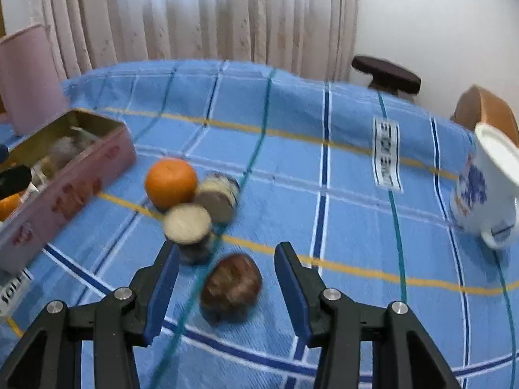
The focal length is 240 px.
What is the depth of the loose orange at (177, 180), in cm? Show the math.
True size ≈ 4.6 cm
Opposite edges: (146, 192), (196, 173)
Apparent size = √((196 - 146)² + (192 - 173)²) = 53 px
Depth = focal length × true size / apparent size = 240 × 4.6 / 53 = 20.8 cm
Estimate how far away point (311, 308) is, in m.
0.07
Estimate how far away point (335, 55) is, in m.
1.76
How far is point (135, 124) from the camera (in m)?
0.33
